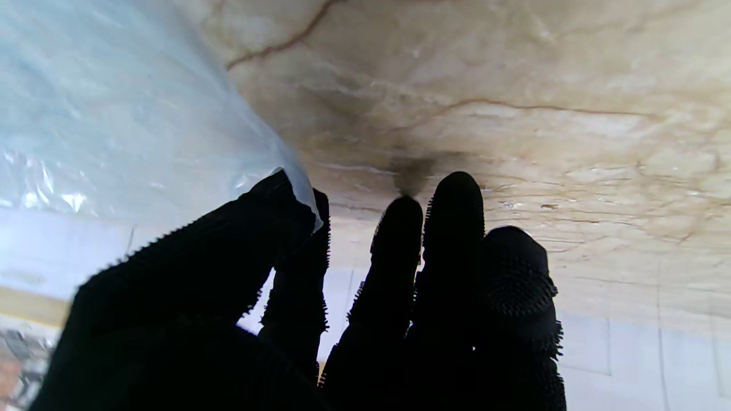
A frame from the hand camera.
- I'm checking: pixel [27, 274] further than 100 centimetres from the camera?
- Nope.
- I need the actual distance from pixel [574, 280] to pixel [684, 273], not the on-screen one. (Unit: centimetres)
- I get 6.3 centimetres.
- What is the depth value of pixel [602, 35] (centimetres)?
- 5.4 centimetres, roughly.
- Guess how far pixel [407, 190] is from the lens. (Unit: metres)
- Approximately 0.133 metres.
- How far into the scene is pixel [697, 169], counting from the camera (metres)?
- Estimated at 0.082 metres.
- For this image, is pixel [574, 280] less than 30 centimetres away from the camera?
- Yep.
